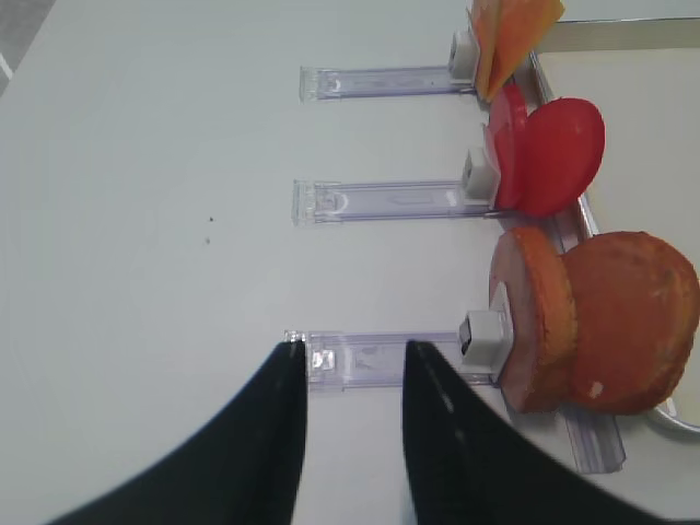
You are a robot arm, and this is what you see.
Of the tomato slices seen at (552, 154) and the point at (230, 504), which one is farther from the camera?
The tomato slices seen at (552, 154) is further away.
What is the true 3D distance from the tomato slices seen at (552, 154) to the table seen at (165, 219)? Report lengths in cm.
Estimated: 27.9 centimetres.
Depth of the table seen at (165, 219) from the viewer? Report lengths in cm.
40.5 centimetres.
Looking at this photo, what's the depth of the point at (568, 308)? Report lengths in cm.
24.2 centimetres or so.
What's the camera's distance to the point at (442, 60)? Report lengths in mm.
I'd say 501 millimetres.
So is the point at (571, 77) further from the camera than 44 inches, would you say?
no
